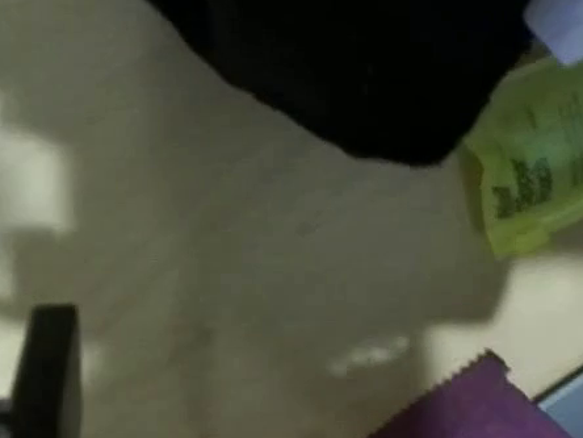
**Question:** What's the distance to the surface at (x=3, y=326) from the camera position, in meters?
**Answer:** That's 0.291 meters.

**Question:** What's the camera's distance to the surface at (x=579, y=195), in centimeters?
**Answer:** It's 30.5 centimeters away.

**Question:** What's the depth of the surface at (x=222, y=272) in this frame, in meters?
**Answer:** I'd say 0.304 meters.

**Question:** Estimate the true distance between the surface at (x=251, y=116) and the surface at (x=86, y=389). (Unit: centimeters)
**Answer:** Around 10.6 centimeters, point to point.

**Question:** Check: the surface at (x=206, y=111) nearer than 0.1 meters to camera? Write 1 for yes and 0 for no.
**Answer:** 0

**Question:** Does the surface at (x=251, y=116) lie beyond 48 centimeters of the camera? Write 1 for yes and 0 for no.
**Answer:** 0

